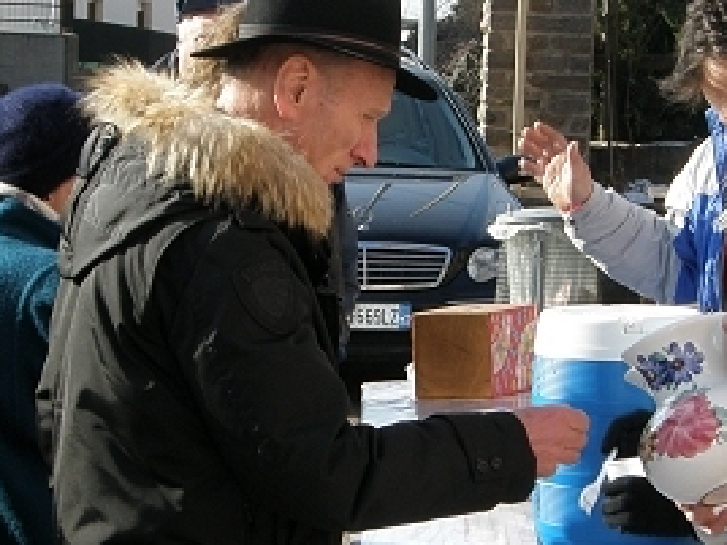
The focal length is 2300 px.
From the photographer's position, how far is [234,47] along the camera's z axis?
2982 mm

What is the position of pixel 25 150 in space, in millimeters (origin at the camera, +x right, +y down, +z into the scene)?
(-574, -208, 3949)

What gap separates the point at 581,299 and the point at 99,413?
3426 millimetres

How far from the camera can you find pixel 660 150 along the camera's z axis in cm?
1645

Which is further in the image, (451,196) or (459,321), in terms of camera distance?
(451,196)

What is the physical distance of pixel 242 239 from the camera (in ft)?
8.99

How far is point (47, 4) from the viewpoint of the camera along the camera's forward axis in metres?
49.6

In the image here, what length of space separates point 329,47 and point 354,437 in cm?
51

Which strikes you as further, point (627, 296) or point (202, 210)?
point (627, 296)

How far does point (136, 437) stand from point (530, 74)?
12.2 meters

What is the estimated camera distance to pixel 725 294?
412cm

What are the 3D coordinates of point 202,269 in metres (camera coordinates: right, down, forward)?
(-0.19, 0.00, 2.73)

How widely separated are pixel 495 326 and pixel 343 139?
6.51ft

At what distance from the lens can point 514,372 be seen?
497 centimetres

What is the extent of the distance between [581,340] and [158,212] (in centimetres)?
106

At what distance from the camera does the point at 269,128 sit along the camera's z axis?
116 inches

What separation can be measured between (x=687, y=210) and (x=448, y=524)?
1.23m

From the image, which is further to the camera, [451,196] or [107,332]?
[451,196]

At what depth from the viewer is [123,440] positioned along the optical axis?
2.83 metres

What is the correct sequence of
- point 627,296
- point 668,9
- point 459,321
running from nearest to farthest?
point 459,321 → point 627,296 → point 668,9

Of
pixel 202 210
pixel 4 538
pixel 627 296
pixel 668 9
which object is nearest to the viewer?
pixel 202 210

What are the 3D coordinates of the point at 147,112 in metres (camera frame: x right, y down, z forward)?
(-0.27, -0.20, 2.90)

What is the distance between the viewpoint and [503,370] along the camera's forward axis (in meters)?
4.93
